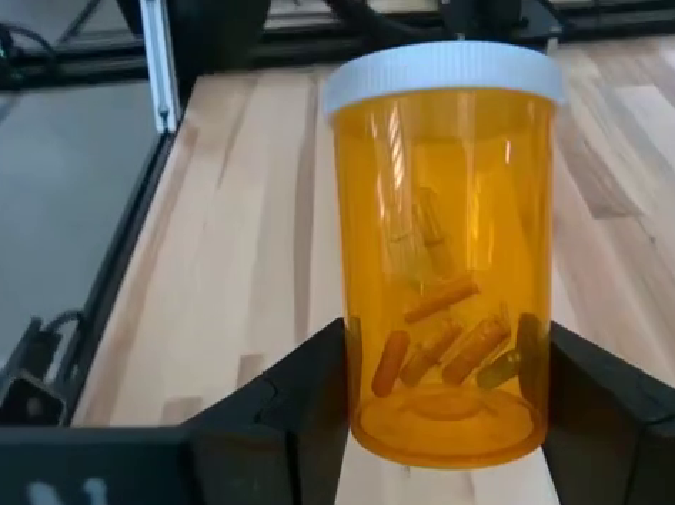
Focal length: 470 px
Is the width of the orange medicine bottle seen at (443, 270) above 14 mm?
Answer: yes
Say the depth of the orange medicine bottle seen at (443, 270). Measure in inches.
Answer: 2.9 in
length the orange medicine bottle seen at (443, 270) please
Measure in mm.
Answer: 65 mm
